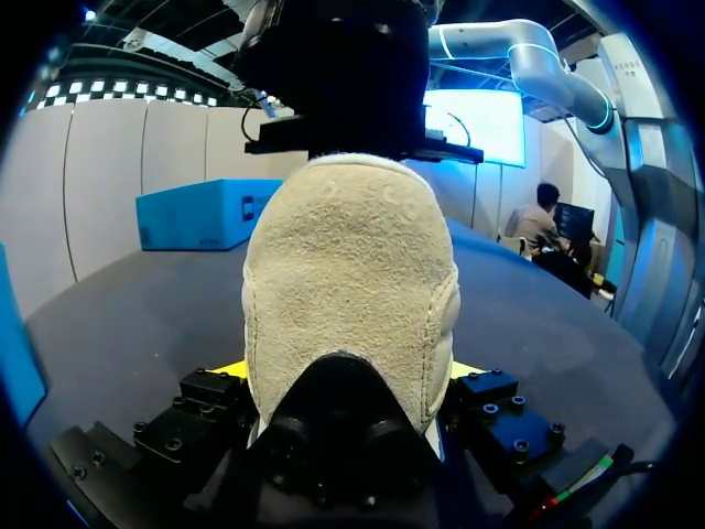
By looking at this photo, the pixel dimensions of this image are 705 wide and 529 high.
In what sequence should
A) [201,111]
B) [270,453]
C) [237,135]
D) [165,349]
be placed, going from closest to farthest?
[270,453] → [165,349] → [201,111] → [237,135]

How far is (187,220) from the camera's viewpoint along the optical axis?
15.29 inches

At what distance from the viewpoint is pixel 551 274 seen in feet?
1.079

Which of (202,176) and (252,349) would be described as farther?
(202,176)

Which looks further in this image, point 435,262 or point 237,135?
point 237,135

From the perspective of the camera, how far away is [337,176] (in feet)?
0.238

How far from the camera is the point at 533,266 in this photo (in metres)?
0.374

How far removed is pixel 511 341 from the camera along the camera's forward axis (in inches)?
6.63

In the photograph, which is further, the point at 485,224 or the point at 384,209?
the point at 485,224

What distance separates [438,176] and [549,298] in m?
2.020

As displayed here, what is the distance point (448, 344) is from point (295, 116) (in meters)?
0.128

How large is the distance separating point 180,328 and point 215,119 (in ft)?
9.028

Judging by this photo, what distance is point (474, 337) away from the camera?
7.05 inches

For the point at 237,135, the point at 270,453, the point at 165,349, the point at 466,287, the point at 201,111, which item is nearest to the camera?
the point at 270,453

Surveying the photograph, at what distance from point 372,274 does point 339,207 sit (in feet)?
0.078

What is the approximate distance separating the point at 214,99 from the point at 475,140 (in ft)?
16.034

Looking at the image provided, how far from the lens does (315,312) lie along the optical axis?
0.072 meters

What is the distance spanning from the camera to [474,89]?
127.4 cm

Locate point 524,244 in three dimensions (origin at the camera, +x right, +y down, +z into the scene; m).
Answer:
(1.360, -0.201, 1.440)

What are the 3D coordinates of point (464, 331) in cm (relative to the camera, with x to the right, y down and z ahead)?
(10.3, 5.6, 18.9)

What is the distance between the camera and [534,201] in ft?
5.375

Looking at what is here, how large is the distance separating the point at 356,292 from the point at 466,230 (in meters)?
0.738

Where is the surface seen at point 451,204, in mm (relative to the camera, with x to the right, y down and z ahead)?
(962, -626, 2024)
